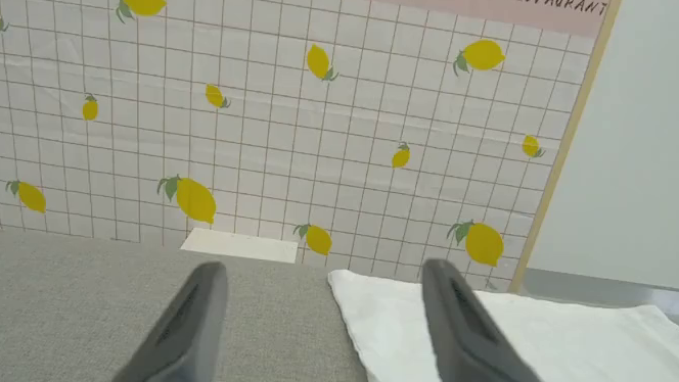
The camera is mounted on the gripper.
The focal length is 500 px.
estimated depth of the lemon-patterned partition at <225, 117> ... 0.946 metres
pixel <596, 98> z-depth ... 1.119 metres
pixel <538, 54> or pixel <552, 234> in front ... Pixel <538, 54>
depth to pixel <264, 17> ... 0.887 metres
